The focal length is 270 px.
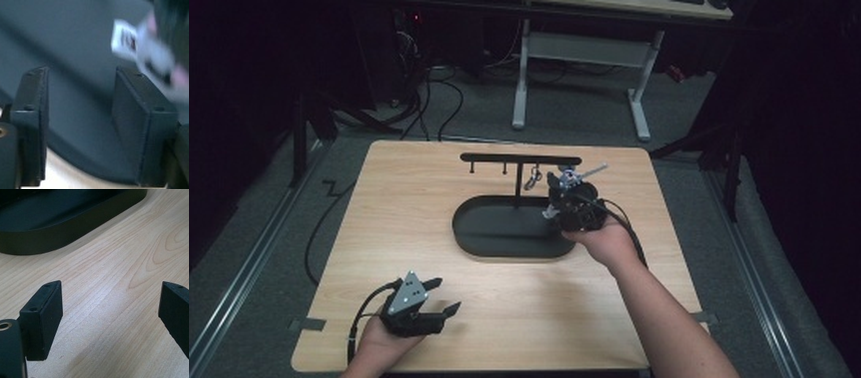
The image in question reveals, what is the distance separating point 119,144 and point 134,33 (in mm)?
88

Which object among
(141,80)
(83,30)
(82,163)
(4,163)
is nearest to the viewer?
(4,163)

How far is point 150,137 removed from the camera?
7.9cm

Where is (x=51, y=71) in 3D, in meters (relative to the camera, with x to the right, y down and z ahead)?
(-0.035, -0.019, 0.217)

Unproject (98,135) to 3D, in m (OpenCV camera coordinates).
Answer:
(0.003, 0.030, 0.207)

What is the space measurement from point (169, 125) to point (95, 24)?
6.40 inches

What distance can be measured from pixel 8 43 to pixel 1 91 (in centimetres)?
4.1

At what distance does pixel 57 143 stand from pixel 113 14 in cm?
11.3

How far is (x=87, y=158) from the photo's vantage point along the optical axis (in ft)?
0.669

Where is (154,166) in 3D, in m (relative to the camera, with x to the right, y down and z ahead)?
(0.017, 0.021, 0.083)

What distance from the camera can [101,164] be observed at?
203 mm

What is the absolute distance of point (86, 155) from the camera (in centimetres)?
20.4

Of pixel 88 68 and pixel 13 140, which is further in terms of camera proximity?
pixel 88 68

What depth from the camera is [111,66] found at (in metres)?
0.217

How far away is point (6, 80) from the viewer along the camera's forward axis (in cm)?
21.6

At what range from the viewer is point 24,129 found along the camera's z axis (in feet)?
0.244

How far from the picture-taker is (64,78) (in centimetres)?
21.6

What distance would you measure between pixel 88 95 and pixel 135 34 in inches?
2.43

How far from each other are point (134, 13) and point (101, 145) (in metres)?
0.110

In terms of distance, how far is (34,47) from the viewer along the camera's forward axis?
221 mm

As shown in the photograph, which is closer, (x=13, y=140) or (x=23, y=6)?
(x=13, y=140)

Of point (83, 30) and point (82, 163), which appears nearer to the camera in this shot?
point (82, 163)

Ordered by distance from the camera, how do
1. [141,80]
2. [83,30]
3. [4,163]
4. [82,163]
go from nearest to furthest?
1. [4,163]
2. [141,80]
3. [82,163]
4. [83,30]
